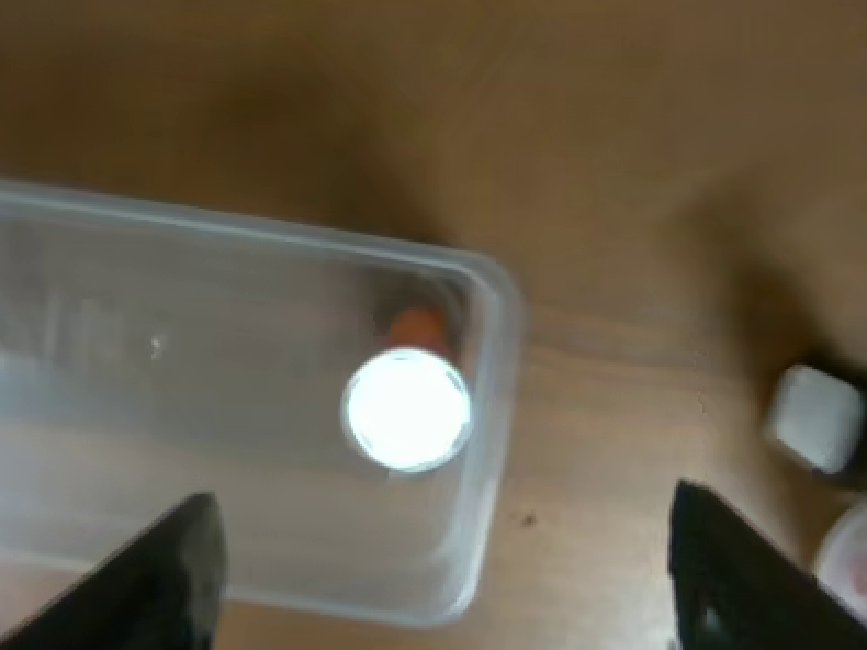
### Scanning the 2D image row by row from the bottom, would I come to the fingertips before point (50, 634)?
no

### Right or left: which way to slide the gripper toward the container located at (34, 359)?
left

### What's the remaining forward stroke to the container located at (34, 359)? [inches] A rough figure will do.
9 inches

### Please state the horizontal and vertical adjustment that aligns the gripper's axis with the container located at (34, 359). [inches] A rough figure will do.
8 inches to the left, 5 inches down

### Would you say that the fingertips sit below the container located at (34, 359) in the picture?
yes

